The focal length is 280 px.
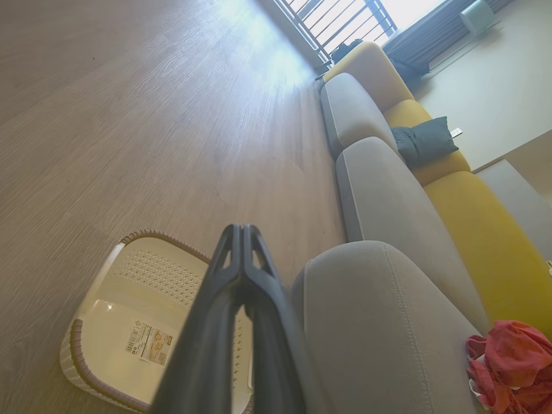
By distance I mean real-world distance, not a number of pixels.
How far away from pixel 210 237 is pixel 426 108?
288.7cm

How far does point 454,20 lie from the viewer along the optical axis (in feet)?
9.72

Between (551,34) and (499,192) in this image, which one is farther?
(551,34)

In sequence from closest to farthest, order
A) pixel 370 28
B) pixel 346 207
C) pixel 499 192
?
pixel 346 207 < pixel 499 192 < pixel 370 28

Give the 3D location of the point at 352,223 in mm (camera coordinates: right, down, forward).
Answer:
(365, 78, 1404)

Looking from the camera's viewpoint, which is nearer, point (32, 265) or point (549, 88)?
point (32, 265)

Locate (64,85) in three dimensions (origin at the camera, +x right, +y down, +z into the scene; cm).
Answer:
(-49.6, -28.7, 60.3)

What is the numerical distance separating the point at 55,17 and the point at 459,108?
2.91 m

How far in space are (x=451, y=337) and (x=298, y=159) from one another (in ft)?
3.39

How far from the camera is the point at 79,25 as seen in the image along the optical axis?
2.408ft

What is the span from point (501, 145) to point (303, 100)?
56.56 inches

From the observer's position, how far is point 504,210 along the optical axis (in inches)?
61.84

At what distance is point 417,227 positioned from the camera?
3.816 ft

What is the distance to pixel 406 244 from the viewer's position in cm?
113.3

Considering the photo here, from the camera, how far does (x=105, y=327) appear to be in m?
0.44

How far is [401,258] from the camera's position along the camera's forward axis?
68.9 centimetres

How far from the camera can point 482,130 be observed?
2273 millimetres

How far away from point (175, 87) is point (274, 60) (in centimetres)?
142.1

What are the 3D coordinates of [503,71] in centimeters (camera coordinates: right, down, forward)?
(192.8, -115.3, 245.2)

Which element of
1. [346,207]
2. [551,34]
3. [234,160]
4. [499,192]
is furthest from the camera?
[551,34]

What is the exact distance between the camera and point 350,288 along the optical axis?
65.6cm

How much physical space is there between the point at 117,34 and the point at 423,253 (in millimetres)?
1291
